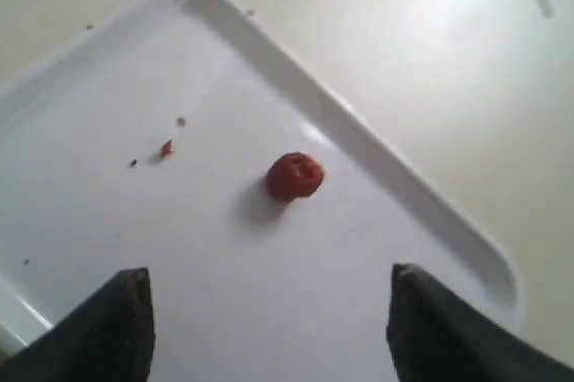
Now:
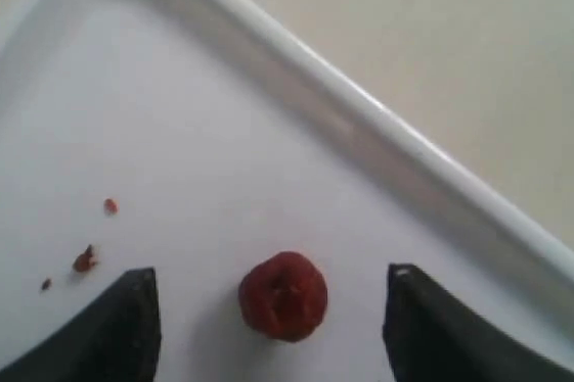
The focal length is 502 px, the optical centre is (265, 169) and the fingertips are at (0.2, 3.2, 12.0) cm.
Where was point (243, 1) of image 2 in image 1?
[268, 32]
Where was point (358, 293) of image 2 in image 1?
[335, 200]
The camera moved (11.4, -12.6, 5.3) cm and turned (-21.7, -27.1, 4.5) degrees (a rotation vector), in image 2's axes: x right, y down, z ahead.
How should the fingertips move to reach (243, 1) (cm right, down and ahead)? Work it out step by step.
Match in image 1: (268, 32)
Lens distortion: small
Corrected for the turn = (268, 32) rotated by (21.7, 27.1, -4.5) degrees = (535, -264)
Parallax in x = 535 - 243 = 292 px
Pixels from centre = 535 - 265 = 270 px
Depth = (focal length × move right - pixels from centre × move ahead) / parallax = (502 × 11.4 - 270 × 5.3) / 292 = (5722.8 - 1431) / 292 = 4291.8 / 292 = 14.7 cm
Right of the camera = (x - centre x) × depth / focal length = (243 - 265) × 14.7 / 502 = -0.6 cm
Down from the camera = (y - centre y) × depth / focal length = (1 - 169) × 14.7 / 502 = -4.9 cm
Offset = (right, down, depth) - fingertips = (-0.6, -4.9, 14.7) - (0.2, 3.2, 12.0) = (-0.8, -8.1, 2.7) cm
Would the fingertips close on that exact spot? no
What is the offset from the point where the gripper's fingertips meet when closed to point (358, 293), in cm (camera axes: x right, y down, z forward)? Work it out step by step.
Match in image 1: (335, 200)
Lens distortion: small
Corrected for the turn = (335, 200) rotated by (21.7, 27.1, -4.5) degrees = (628, -34)
Parallax in y = -34 - 293 = -327 px
Pixels from centre = -34 - 169 = -203 px
Depth = (focal length × move down - pixels from centre × move ahead) / parallax = (502 × (-12.6) - (-203) × 5.3) / (-327) = (-6325.2 - (-1075.9)) / (-327) = -5249.3 / (-327) = 16.1 cm
Right of the camera = (x - centre x) × depth / focal length = (358 - 265) × 16.1 / 502 = 3.0 cm
Down from the camera = (y - centre y) × depth / focal length = (293 - 169) × 16.1 / 502 = 4.0 cm
Offset = (right, down, depth) - fingertips = (3.0, 4.0, 16.1) - (0.2, 3.2, 12.0) = (2.8, 0.8, 4.1) cm
Would the fingertips close on that exact spot? no
